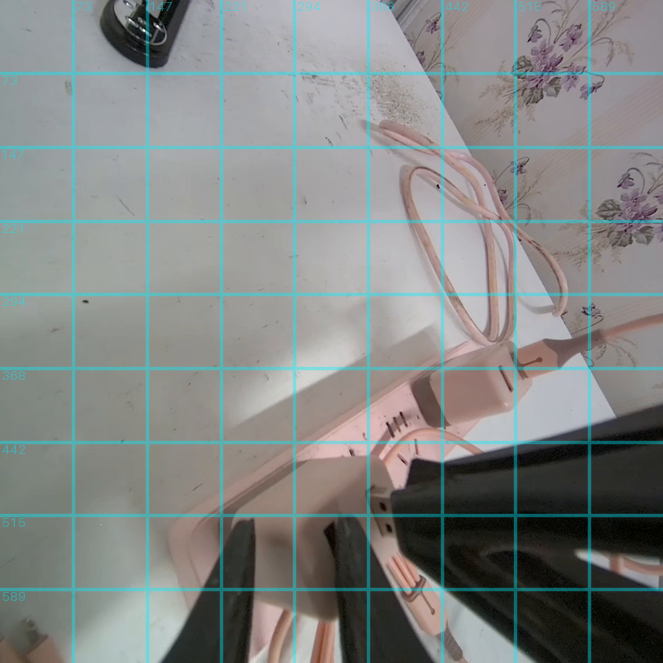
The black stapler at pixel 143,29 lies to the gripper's left.
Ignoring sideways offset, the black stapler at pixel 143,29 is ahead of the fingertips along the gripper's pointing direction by 0.195 meters.
